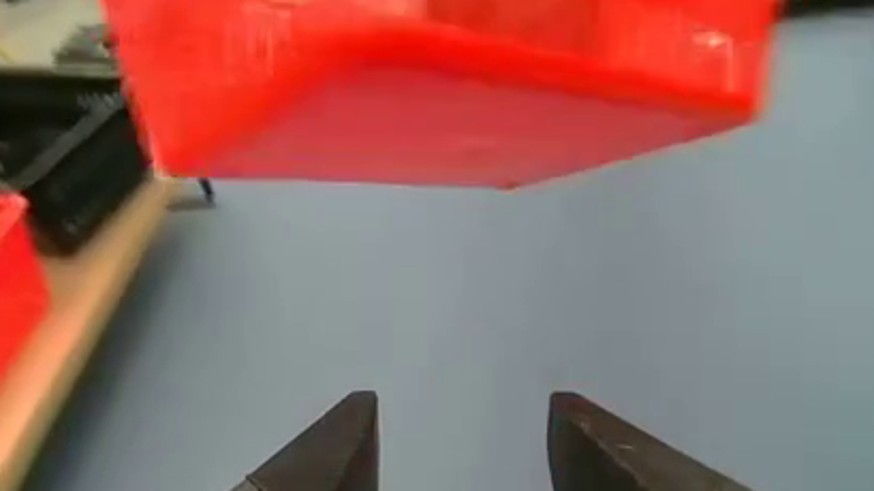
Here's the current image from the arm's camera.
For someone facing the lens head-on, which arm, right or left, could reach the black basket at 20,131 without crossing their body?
right
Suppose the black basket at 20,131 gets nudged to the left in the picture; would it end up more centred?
no
